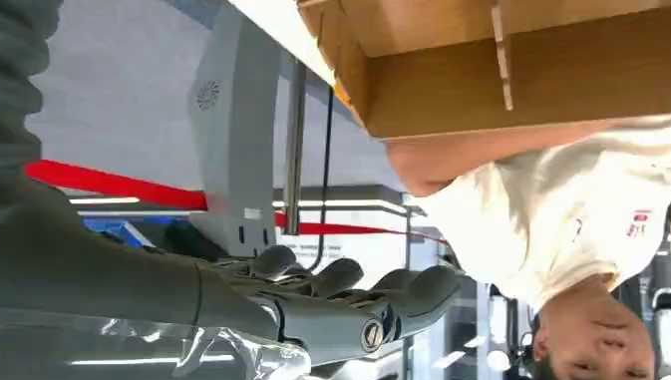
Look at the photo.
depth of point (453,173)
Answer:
about 65.4 centimeters
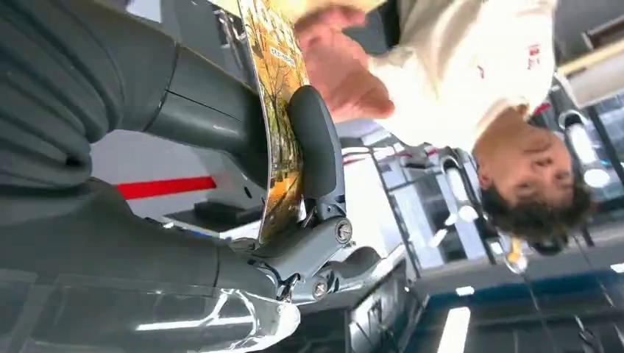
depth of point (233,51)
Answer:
about 165.5 centimeters
